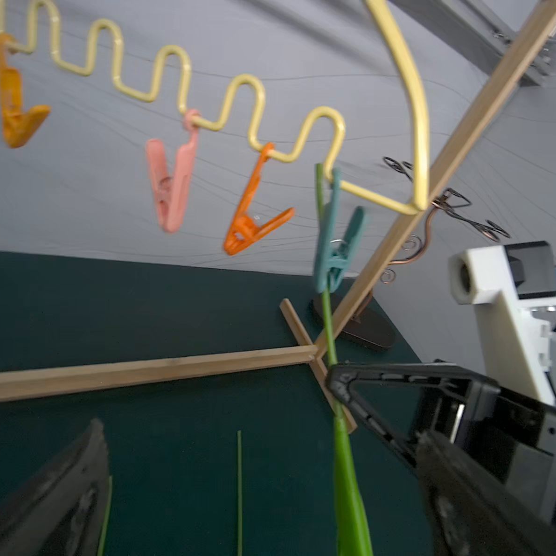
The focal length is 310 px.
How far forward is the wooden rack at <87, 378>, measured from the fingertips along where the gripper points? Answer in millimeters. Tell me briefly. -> Looks like 231 mm.
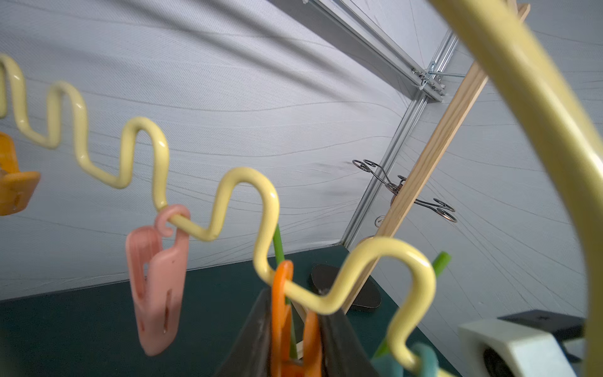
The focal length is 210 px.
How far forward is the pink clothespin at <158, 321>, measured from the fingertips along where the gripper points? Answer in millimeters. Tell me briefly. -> Looks like 5 mm.
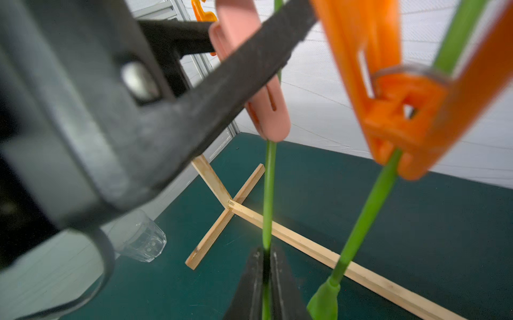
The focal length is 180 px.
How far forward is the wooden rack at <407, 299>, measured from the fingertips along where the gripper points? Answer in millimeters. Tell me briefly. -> Looks like 65 mm.
